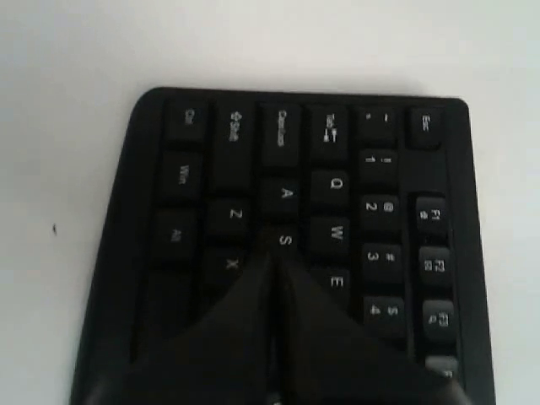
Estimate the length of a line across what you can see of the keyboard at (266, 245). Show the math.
True span ≈ 14.2 cm
Endpoints: (100, 246), (480, 245)
Apparent span = sqrt((480 - 100)^2 + (246 - 245)^2) = 380 px
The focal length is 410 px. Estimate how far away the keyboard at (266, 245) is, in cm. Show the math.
Distance from the camera = focal length * true span / apparent span = 410 * 14.2 / 380 = 15.3 cm
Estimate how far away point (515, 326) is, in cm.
16.8
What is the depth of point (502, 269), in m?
0.17
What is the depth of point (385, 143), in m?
0.17
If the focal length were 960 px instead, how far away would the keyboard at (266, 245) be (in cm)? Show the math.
Distance from the camera = focal length * true span / apparent span = 960 * 14.2 / 380 = 35.9 cm
